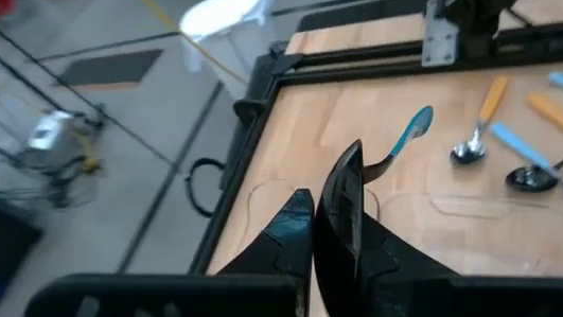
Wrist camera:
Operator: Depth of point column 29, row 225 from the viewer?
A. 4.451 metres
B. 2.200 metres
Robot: B
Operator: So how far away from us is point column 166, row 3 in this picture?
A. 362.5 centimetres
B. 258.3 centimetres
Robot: A
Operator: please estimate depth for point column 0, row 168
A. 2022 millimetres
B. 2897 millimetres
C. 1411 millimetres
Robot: B
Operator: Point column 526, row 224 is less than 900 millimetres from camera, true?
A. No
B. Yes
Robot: B
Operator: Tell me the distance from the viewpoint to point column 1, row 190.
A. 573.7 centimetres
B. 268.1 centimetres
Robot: B
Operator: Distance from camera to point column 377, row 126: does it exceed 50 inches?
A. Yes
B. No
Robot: B
